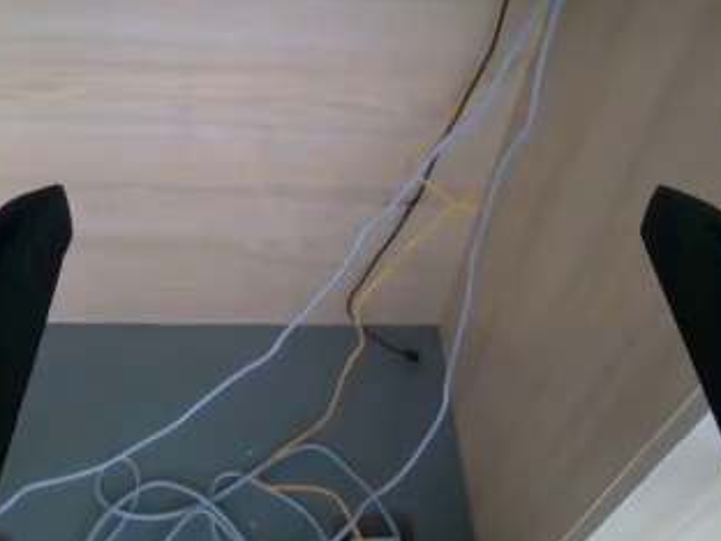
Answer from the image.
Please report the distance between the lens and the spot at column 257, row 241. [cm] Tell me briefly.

From the viewpoint of this photo, the spot at column 257, row 241 is 119 centimetres away.

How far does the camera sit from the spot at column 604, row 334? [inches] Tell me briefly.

The spot at column 604, row 334 is at a depth of 32 inches.

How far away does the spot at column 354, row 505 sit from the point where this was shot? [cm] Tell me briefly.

Looking through the camera, the spot at column 354, row 505 is about 119 centimetres away.

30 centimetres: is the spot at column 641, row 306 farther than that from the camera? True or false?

True

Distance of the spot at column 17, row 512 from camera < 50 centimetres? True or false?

False

